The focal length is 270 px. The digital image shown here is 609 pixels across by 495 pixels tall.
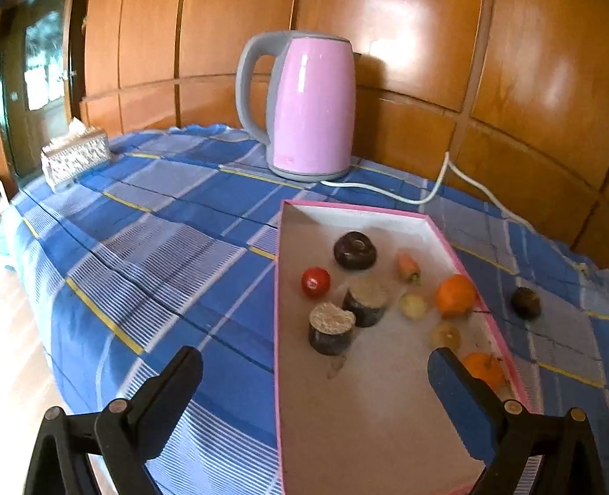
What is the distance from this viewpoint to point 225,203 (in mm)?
353

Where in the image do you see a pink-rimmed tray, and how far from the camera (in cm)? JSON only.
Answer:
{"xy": [361, 455], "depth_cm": 12.8}

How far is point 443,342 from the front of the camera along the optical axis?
18.3cm

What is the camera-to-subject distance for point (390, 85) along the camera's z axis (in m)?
0.443

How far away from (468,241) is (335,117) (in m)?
0.269

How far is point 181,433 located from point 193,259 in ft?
0.559

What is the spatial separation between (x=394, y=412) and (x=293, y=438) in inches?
2.79

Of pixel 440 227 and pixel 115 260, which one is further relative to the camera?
pixel 440 227

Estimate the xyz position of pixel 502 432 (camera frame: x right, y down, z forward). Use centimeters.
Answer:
(5.7, 5.2, 4.8)

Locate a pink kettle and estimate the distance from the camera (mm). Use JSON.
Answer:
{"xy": [313, 107], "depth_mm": 352}

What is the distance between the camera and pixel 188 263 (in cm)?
25.6

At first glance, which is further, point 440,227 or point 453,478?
point 440,227

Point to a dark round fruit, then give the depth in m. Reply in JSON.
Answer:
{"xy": [355, 250], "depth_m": 0.254}

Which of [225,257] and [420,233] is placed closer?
[225,257]

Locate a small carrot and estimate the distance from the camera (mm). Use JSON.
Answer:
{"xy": [407, 266], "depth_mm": 253}

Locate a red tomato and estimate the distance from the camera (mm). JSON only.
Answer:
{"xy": [316, 282], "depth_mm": 217}

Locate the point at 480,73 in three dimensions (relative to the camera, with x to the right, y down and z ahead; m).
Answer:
(0.321, -0.337, 0.347)

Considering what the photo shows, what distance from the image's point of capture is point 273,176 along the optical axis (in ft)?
1.397

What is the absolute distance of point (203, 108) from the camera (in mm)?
653

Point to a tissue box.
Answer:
(75, 158)

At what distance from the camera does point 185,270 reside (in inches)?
9.74

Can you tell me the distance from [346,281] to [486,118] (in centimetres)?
44.1

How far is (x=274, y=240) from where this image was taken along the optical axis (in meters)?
0.293
